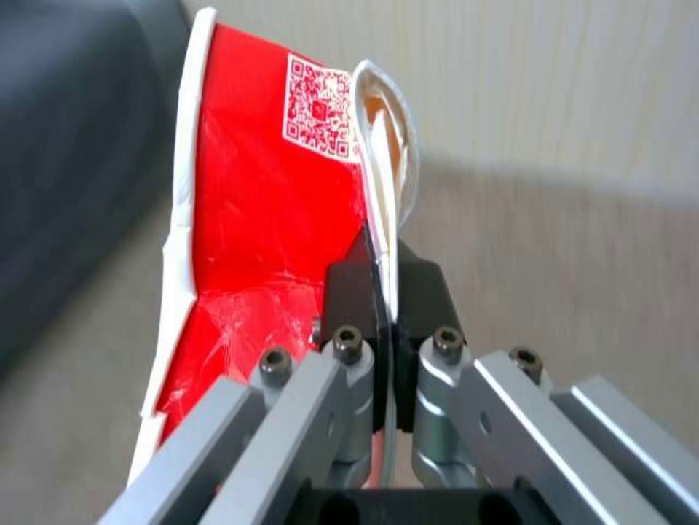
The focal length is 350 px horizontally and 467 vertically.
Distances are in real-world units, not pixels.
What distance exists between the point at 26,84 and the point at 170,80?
246 millimetres

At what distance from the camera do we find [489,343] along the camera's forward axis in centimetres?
50.7

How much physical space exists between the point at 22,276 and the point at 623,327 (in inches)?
35.62

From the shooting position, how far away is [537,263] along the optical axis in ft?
1.86

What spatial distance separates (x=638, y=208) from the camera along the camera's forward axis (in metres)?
0.59

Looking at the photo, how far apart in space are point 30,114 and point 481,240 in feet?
2.47

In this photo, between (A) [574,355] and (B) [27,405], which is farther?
(B) [27,405]

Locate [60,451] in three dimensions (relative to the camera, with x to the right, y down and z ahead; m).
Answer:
(-0.455, 0.218, 0.554)

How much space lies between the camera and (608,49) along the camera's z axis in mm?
511

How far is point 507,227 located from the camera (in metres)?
0.62

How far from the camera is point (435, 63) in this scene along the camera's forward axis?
24.81 inches

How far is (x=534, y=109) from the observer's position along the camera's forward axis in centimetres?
59.6

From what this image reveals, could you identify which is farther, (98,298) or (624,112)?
(98,298)

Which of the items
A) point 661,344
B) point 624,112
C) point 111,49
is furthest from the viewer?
point 111,49

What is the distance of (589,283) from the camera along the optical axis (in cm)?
53.0

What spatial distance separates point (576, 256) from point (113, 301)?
2.817 ft

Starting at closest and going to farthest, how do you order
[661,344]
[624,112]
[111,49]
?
1. [661,344]
2. [624,112]
3. [111,49]

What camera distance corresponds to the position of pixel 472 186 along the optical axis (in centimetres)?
70.5

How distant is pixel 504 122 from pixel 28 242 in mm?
810

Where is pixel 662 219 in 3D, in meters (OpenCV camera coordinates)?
(0.500, -0.056, 0.570)

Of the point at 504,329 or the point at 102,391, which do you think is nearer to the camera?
the point at 504,329

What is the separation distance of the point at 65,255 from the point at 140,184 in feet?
0.56

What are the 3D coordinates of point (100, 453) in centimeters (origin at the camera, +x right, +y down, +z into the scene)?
(-38.2, 21.4, 53.9)
